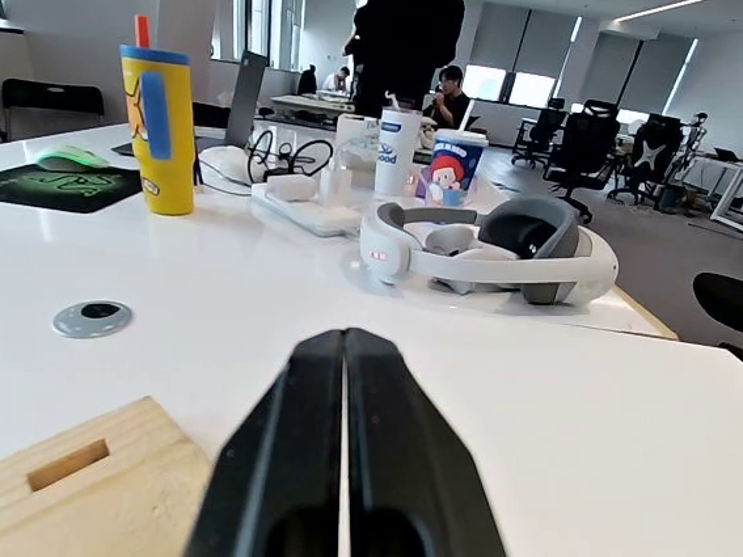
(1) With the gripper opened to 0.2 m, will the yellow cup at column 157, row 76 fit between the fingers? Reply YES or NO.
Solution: YES
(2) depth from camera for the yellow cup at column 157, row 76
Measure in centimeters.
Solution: 49.7 cm
